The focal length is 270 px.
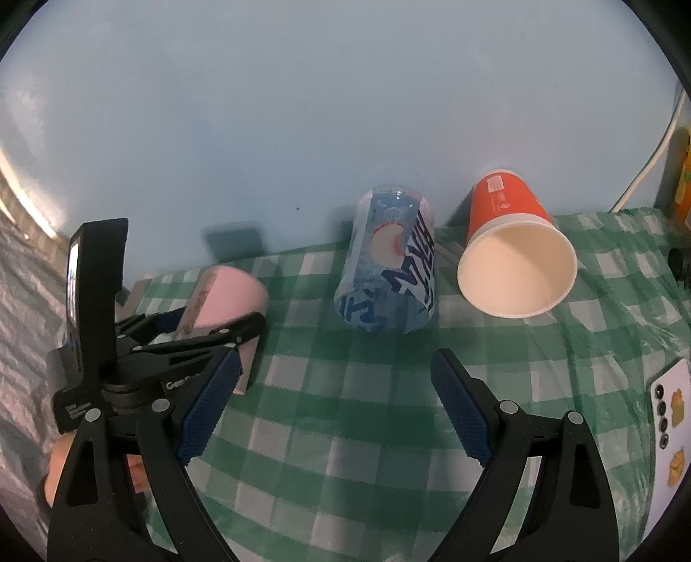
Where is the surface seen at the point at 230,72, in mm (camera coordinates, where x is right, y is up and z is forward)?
(-84, 166, 152)

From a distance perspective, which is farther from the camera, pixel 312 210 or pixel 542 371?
pixel 312 210

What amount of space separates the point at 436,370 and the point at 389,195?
14.0 centimetres

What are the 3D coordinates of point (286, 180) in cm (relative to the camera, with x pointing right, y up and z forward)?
(-4.6, 9.6, 23.9)

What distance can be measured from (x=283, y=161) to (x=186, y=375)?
7.59 inches

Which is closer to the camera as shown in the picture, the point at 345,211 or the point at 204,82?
the point at 204,82

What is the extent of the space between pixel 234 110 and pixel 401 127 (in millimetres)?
141

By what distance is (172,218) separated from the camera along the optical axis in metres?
0.30

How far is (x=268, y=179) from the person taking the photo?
0.788ft

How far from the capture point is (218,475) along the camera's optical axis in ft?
0.55

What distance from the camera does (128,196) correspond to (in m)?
0.27

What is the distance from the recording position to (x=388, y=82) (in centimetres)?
15.2

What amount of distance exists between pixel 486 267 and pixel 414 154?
0.361ft

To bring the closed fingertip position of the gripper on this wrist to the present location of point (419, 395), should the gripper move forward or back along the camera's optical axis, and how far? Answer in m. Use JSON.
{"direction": "forward", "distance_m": 0.037}

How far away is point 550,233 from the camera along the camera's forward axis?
11.6cm

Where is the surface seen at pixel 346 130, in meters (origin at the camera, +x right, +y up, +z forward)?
(0.009, 0.122, 0.191)

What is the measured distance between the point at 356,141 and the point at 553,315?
21.4 centimetres

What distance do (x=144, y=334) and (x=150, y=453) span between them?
0.17m

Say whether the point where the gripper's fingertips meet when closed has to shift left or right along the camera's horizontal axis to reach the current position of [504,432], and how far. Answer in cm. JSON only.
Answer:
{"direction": "right", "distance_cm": 4.8}

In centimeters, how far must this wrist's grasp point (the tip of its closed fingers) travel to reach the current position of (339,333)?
9.0

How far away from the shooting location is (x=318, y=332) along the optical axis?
226mm

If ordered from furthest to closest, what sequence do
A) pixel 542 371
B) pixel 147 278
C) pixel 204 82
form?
1. pixel 147 278
2. pixel 204 82
3. pixel 542 371

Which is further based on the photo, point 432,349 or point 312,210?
point 312,210

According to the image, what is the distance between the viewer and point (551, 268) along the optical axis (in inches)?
5.74

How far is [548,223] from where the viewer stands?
11.2 centimetres

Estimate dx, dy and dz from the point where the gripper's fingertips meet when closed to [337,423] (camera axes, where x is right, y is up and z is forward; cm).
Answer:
(0.0, -6.7, 4.4)

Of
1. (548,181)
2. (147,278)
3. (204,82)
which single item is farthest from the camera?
(147,278)
